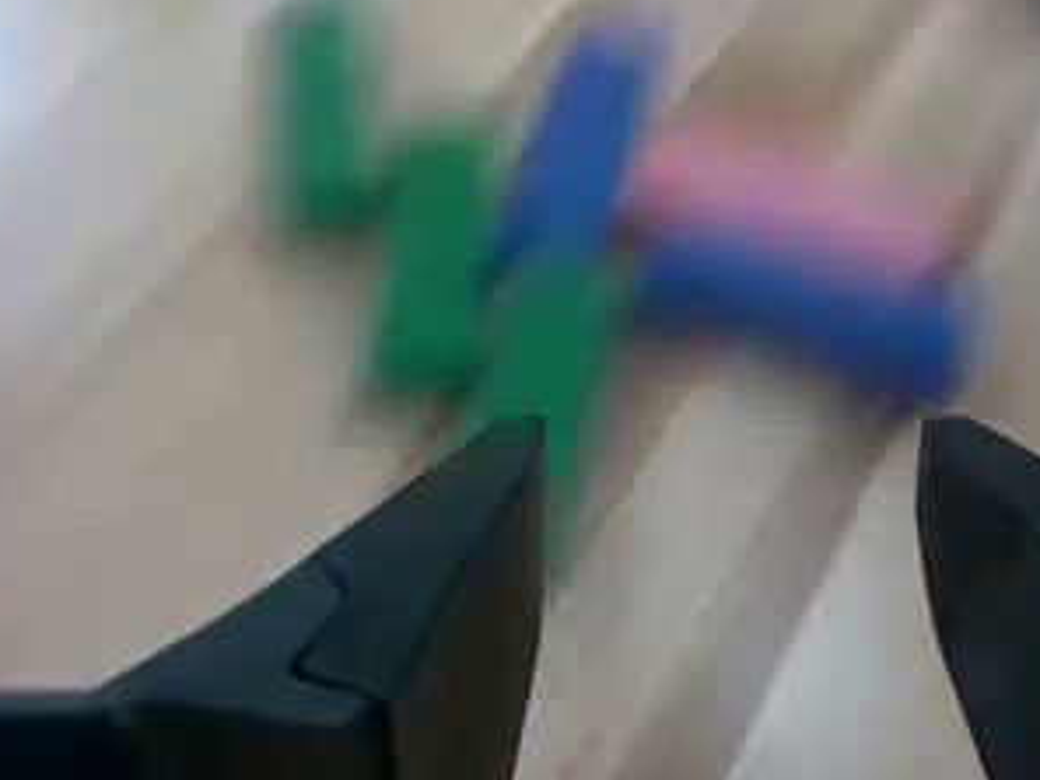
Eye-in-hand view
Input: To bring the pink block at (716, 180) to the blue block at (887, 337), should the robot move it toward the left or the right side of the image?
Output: right
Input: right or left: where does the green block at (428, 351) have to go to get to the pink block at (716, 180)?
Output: right
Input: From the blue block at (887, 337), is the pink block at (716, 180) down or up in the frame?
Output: up
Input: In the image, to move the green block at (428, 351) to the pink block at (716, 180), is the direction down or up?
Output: up
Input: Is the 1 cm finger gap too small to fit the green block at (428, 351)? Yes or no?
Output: yes
